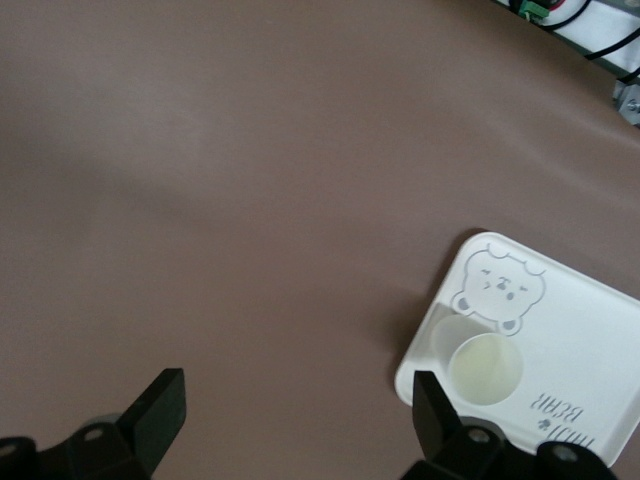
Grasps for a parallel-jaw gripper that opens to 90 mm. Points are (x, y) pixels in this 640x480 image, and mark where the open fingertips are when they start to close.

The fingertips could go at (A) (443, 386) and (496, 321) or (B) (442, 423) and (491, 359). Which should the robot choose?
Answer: A

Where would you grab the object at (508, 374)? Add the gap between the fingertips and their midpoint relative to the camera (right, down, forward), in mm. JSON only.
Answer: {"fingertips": [[436, 376], [516, 340]], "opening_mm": 90, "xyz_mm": [157, 117, 394]}

